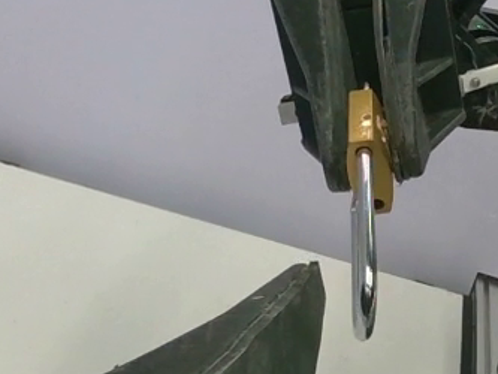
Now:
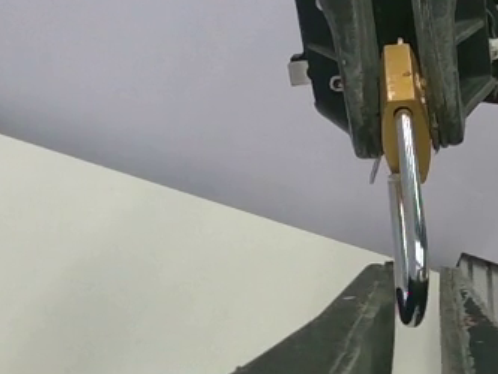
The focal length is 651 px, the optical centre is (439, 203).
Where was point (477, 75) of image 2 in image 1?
[448, 109]
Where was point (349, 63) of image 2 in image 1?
[320, 108]
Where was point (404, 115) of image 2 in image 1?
[364, 154]
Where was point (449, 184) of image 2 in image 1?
[460, 206]
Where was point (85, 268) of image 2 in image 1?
[113, 297]
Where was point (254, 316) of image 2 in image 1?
hidden
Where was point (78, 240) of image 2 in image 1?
[106, 270]
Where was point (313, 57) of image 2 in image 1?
[298, 99]
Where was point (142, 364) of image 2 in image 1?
out of view
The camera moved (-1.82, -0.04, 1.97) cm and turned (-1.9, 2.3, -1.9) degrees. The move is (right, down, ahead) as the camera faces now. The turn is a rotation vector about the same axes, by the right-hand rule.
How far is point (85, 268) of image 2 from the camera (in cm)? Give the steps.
Same point in image 1: (113, 297)
Lens distortion: small
Without the rotation = (113, 297) rotated by (1.9, -2.3, 1.9) degrees = (78, 265)
Disparity in x = 78 − 85 = -7 px, too small to triangulate
Estimated depth ≈ 69.3 cm
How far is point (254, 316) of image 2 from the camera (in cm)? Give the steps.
Same point in image 1: hidden, so can't triangulate
Estimated depth ≈ 72.6 cm
